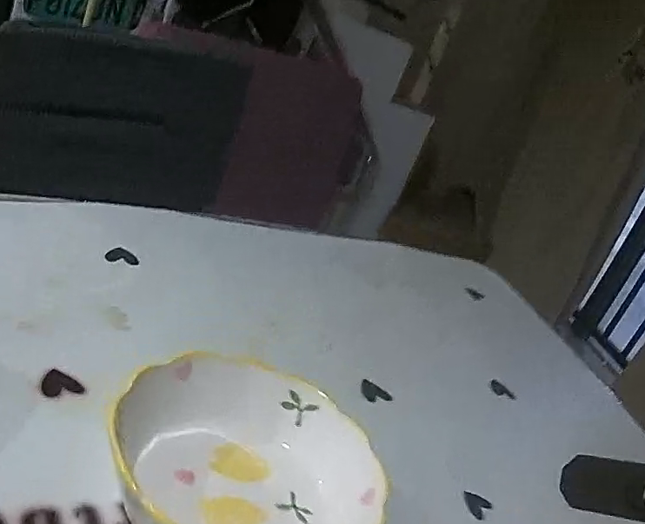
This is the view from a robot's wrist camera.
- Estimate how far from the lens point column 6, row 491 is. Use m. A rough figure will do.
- The depth is 0.26 metres.
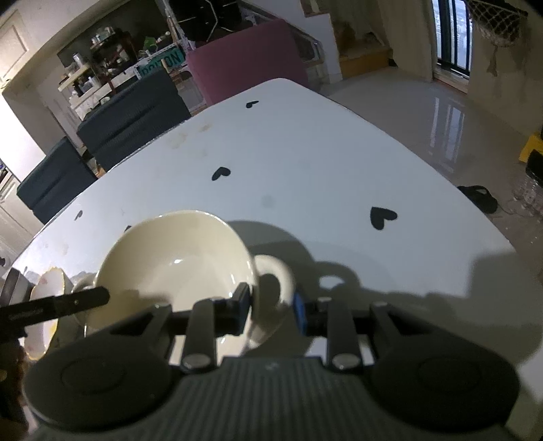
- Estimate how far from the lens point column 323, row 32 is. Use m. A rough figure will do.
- The depth is 1.52 metres.
